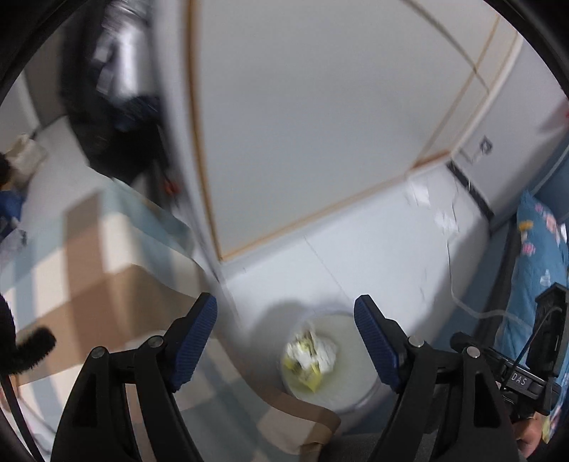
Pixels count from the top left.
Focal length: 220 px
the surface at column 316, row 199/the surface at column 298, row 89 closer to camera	the surface at column 298, row 89
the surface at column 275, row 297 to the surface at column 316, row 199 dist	290 mm
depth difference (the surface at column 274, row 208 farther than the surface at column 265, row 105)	232 mm
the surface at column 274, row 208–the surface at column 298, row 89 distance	261 mm
